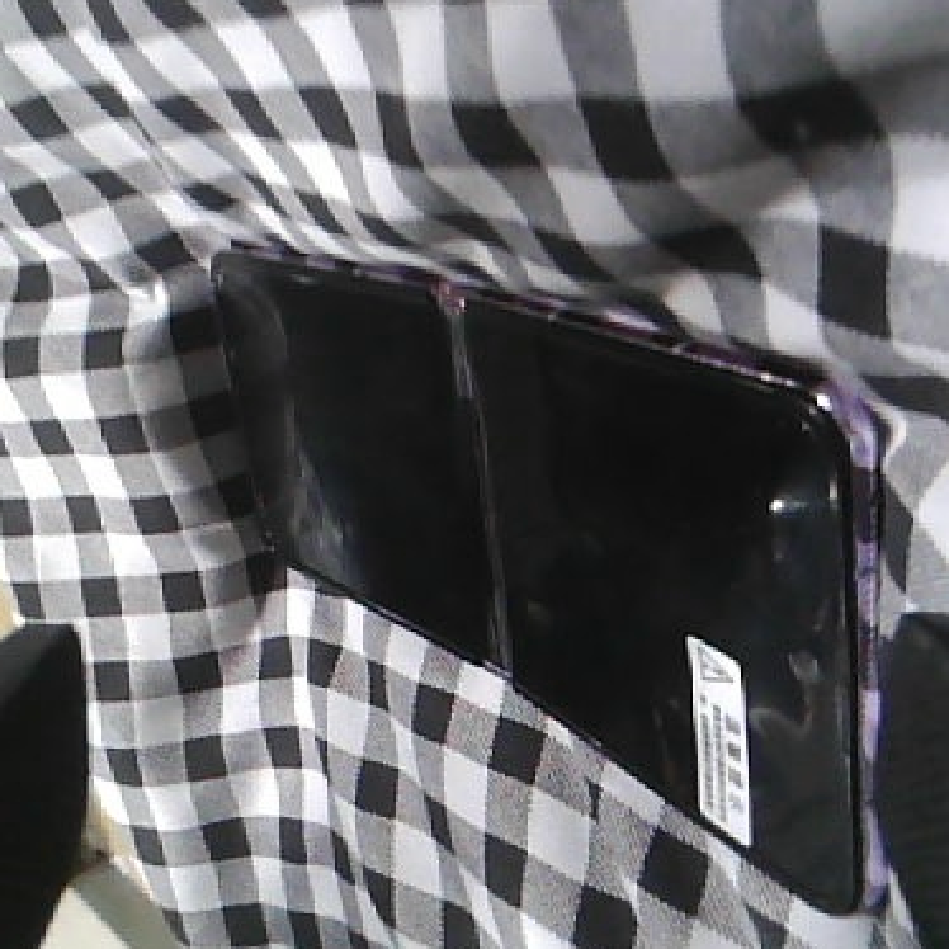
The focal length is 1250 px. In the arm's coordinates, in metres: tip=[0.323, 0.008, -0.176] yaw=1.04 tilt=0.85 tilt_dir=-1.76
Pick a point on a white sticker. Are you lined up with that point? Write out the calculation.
White sticker: at (716, 729)
Going straight down, the gripper lands at: (752, 525)
Error right in the image: about 0.002 m
Error up in the image: about -0.031 m
Image right, in the arm's axes = (cos(yaw), sin(yaw)) = (cos(1.04), sin(1.04)) = (0.506, 0.862)
Image up, in the arm's axes = (-sin(yaw), cos(yaw)) = (-0.862, 0.506)
Move = error right * image right + error up * image up = 0.002 * (0.506, 0.862) + (-0.031) * (-0.862, 0.506) = (0.028, -0.014) m
Target = tip + move = (0.323, 0.008) + (0.028, -0.014) = (0.351, -0.006) m
Length of the move = sqrt(0.028^2 + (-0.014)^2) = 0.031 m
Lined up (within 0.02 m)? 0.031 >= 0.02, so no
